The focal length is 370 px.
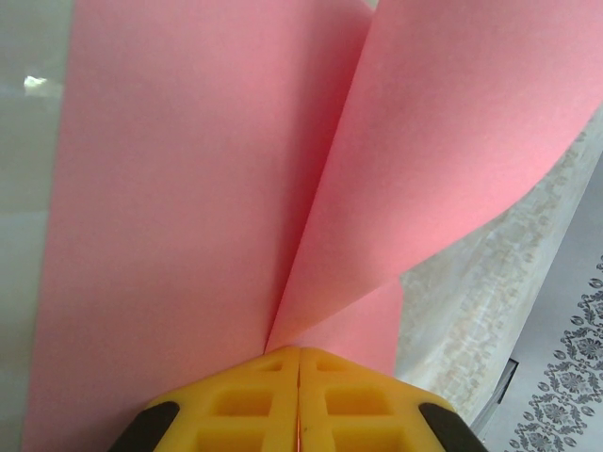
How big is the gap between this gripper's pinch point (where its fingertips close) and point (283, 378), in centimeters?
2.2

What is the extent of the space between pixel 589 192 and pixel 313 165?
0.552 metres

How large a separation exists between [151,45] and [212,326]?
0.049 metres

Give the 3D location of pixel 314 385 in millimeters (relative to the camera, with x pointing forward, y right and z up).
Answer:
(69, 4, -29)

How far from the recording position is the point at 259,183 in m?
0.068

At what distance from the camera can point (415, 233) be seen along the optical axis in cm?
8.4

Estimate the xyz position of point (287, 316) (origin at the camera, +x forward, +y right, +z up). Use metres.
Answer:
(0.085, -0.002, -0.020)

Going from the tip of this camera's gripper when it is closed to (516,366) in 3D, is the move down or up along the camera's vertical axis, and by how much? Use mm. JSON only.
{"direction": "down", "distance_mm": 183}

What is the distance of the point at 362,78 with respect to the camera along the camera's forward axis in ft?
0.234

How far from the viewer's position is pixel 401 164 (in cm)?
7.7

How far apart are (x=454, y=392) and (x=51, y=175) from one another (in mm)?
308

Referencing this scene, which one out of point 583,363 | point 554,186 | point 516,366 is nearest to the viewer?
point 554,186

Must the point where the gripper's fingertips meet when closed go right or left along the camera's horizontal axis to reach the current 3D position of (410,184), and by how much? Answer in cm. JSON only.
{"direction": "right", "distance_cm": 2.4}

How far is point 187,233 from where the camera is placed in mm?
61

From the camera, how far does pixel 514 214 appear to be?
20.8 centimetres

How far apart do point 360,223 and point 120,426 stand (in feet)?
0.194

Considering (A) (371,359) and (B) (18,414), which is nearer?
(B) (18,414)

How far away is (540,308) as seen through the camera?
0.540m

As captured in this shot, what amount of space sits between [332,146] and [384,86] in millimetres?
15

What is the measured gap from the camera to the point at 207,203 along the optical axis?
0.062m

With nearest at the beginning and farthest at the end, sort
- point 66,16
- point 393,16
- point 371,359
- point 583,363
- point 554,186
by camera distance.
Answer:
point 66,16 → point 393,16 → point 371,359 → point 554,186 → point 583,363

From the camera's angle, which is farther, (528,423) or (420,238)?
(528,423)

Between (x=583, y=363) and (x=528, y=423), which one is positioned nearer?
(x=583, y=363)

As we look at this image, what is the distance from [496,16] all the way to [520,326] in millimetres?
446

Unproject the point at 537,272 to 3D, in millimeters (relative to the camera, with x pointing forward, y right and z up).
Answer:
(363, 240, -43)

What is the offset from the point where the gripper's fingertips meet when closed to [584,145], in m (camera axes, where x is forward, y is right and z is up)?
(0.195, 0.227, 0.100)

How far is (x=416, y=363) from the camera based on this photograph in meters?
0.177
